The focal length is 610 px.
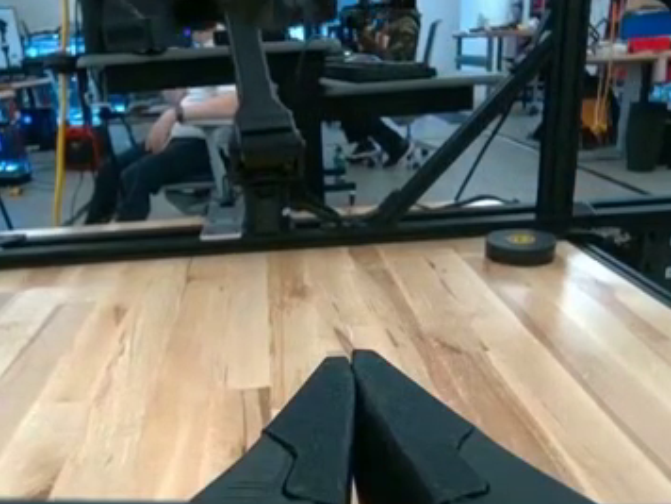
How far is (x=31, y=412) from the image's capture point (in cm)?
44.4

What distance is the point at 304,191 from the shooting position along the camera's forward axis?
2.588 ft

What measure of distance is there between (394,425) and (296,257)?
677mm

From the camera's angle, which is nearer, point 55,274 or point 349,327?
point 349,327

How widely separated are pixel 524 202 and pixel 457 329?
372mm

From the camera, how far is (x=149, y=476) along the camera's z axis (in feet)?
1.251

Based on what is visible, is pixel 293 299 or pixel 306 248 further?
pixel 306 248

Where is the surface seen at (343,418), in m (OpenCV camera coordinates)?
(0.001, 0.021, 0.077)

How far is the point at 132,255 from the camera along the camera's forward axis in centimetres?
75.9

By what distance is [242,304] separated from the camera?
62.2cm

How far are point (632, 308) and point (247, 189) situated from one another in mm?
451

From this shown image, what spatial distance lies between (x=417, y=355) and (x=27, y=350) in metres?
0.351

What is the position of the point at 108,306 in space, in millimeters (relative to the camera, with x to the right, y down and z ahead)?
(-239, 57, 627)

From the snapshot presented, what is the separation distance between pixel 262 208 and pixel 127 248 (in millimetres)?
178

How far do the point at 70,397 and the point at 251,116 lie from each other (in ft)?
1.298

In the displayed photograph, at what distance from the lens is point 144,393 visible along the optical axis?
469mm

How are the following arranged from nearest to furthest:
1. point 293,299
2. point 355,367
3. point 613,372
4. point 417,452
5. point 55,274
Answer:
1. point 417,452
2. point 355,367
3. point 613,372
4. point 293,299
5. point 55,274

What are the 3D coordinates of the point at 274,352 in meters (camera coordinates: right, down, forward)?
(-0.054, 0.087, 0.529)

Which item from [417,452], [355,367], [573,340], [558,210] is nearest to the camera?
[417,452]

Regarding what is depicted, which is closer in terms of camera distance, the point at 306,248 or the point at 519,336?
the point at 519,336

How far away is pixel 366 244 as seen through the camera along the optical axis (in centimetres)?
79.6

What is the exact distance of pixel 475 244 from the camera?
79.0cm

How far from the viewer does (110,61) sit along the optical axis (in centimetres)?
106.0
